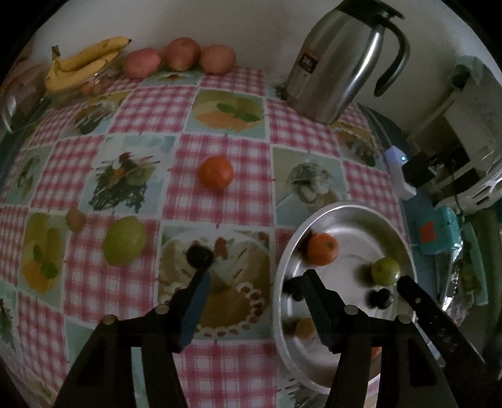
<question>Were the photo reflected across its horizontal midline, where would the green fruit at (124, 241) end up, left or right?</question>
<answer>left</answer>
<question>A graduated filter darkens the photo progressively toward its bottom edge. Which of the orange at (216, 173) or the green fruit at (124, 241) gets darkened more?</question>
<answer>the green fruit</answer>
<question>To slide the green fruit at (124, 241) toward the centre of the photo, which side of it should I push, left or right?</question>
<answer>left</answer>
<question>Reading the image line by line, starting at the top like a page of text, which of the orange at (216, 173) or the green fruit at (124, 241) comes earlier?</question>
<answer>the orange</answer>
